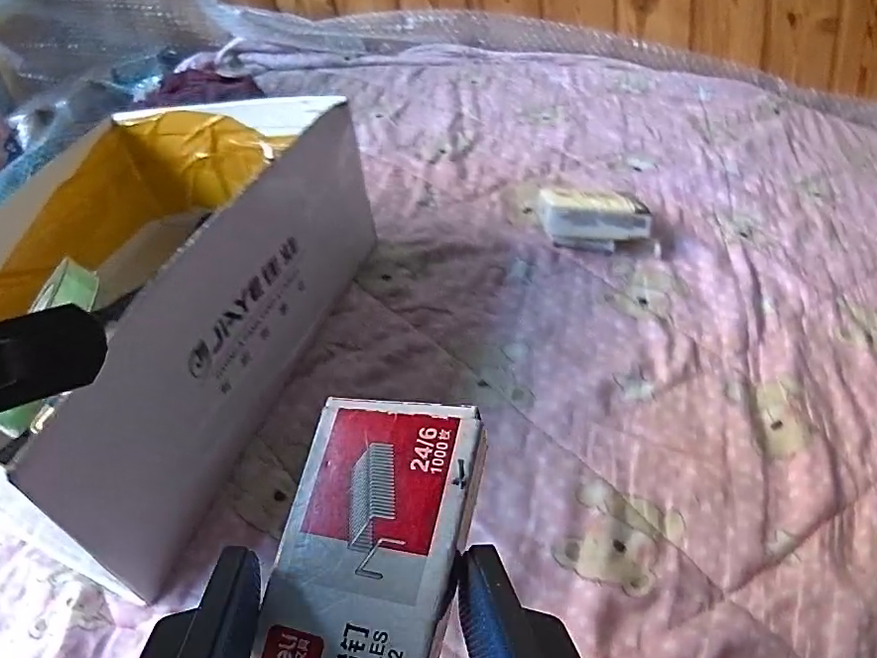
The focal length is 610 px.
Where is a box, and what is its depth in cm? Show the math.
Position in the image: (379, 519)
Edge pixels: (279, 543), (453, 586)
Apparent span = sqrt((453 - 279)**2 + (586 - 543)**2) = 179 px
True span ~ 3.5 cm
Distance from the camera = focal length * true span / apparent span = 610 * 3.5 / 179 = 11.9 cm
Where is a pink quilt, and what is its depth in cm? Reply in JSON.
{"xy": [836, 457], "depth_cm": 25.9}
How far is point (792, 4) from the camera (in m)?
0.44
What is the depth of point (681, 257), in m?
0.38
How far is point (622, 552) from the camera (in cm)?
26.0
